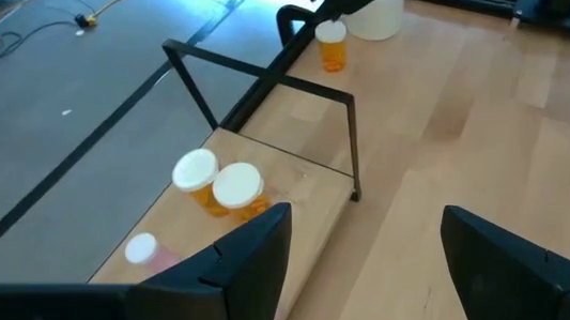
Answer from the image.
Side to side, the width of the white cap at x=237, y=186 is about 4.4 centimetres.
